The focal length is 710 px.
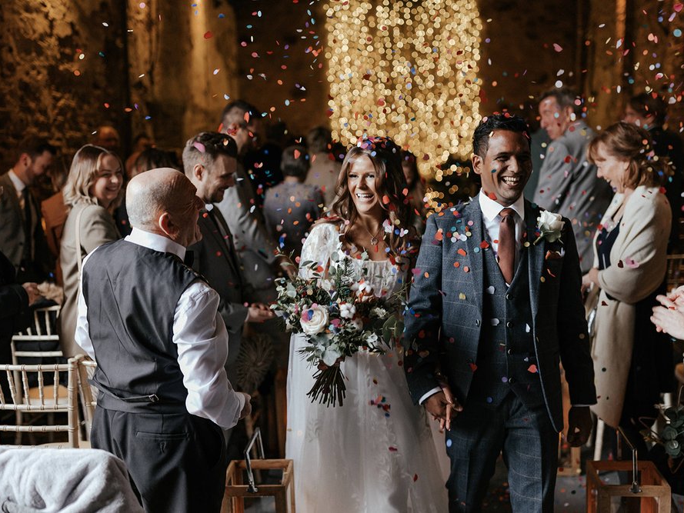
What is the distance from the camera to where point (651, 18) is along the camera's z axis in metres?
7.05

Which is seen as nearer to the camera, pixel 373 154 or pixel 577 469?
pixel 373 154

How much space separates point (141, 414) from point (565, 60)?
28.5 ft

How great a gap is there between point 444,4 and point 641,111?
497 centimetres

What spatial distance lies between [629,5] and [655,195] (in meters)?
5.01

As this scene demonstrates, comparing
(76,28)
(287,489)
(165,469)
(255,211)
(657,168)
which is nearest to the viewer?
(165,469)

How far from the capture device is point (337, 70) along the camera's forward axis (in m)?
10.0

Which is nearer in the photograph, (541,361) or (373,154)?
(541,361)

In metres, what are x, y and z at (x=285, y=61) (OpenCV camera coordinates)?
(-0.82, -2.79, 10.23)

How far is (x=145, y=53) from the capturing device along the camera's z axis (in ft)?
25.5

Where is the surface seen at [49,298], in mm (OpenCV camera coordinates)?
(-1738, 247, 4274)

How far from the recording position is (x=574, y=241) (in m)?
2.36

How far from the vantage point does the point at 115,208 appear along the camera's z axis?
4195 mm

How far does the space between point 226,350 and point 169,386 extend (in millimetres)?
202

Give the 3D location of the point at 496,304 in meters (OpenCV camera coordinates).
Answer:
(0.50, 0.16, 2.31)

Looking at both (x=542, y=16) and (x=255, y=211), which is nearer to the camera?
(x=255, y=211)

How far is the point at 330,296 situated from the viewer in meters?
2.72

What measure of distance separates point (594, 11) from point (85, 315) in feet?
27.2

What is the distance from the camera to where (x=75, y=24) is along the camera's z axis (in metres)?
6.57

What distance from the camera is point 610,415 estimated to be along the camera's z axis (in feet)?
11.6

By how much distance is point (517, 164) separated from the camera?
2289mm

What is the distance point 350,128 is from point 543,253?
26.4ft

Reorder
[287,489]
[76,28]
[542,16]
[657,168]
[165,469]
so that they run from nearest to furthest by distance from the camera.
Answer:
[165,469] → [287,489] → [657,168] → [76,28] → [542,16]
